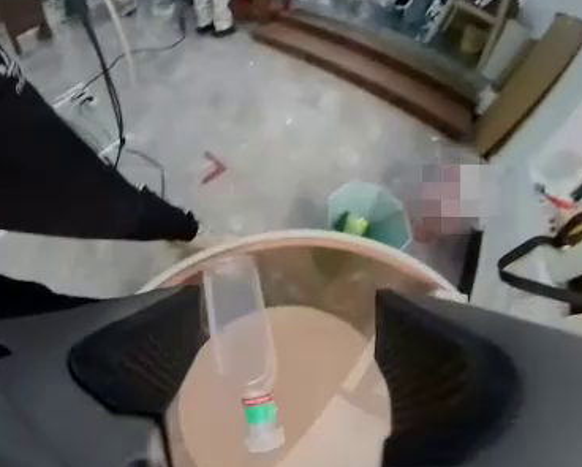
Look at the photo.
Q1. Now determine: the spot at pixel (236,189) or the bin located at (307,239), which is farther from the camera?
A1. The spot at pixel (236,189)

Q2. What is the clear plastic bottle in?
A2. The bottle is in the round, light-coloured bin.

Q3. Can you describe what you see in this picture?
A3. Two dark gripper fingers are over a round, light-coloured bin with a clear plastic bottle in it, and a pale green container stands on the grey floor beyond.

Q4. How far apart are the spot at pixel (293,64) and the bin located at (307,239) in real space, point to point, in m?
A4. About 1.59 m

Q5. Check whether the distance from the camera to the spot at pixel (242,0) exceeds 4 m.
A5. No

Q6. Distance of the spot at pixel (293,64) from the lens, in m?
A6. About 1.41 m

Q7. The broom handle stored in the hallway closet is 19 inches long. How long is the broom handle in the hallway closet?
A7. 19 inches

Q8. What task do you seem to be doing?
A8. Putting a bottle in a bin, or taking it out.

